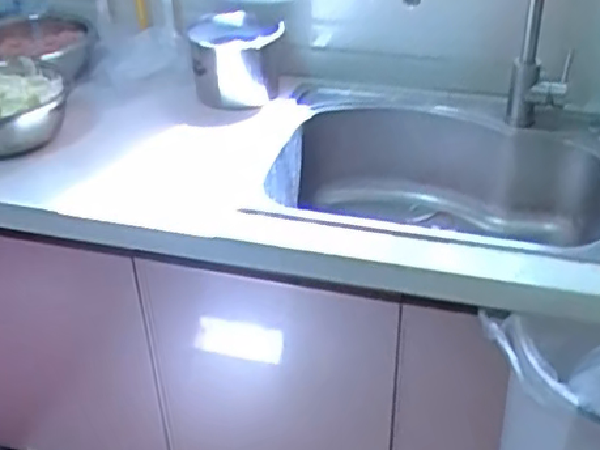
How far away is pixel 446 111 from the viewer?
1268 mm

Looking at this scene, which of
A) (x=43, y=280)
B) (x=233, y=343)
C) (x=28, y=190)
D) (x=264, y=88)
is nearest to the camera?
(x=28, y=190)

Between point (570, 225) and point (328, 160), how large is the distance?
0.447 metres

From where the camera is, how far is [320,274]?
3.381ft

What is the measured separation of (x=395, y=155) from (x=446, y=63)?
0.194m

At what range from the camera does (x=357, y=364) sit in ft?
3.879

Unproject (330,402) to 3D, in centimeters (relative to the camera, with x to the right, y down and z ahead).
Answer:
(5.3, 31.0, 128.4)

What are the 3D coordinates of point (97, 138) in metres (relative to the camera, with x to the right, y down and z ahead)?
(-0.354, -0.152, 1.294)

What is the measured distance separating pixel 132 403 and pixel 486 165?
31.43 inches

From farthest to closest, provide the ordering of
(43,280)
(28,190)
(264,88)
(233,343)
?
(233,343)
(264,88)
(43,280)
(28,190)

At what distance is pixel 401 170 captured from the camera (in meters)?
1.368

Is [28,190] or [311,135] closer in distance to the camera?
[28,190]

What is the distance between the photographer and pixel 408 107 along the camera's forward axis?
1.270 m

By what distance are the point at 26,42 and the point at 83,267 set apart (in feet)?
1.467

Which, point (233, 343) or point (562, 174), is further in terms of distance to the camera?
point (233, 343)

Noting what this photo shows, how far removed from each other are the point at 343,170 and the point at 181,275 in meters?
0.419

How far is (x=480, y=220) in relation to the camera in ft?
4.305

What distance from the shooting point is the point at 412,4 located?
1132 mm

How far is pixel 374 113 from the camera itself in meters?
1.299

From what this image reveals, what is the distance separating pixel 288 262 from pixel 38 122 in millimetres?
480

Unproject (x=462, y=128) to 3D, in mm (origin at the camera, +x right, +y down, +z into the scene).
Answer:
(286, -170, 1291)

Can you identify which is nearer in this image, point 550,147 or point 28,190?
point 28,190

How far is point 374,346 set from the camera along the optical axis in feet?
3.697
